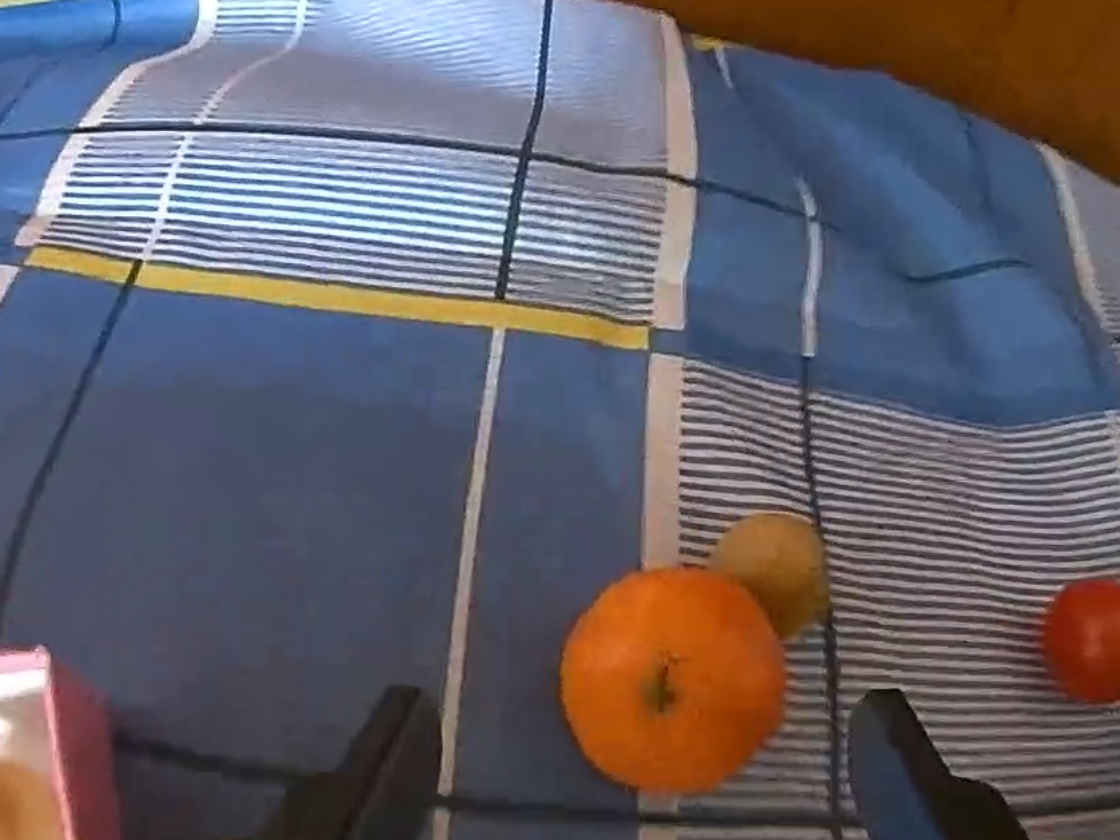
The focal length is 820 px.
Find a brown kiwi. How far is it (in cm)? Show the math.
Location: (773, 573)
Edges: (735, 522), (826, 609)
Apparent size = √((826 - 735)² + (609 - 522)²) = 126 px
True size ≈ 2.4 cm
Depth = focal length × true size / apparent size = 820 × 2.4 / 126 = 15.6 cm
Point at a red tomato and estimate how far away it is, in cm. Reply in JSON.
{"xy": [1093, 640], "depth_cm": 16.2}
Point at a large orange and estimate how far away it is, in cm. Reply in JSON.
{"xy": [673, 677], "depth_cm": 12.4}
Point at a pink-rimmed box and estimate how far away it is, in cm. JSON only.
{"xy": [76, 757], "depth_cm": 9.9}
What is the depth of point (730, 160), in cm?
21.2
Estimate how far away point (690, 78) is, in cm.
22.6
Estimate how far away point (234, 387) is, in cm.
16.2
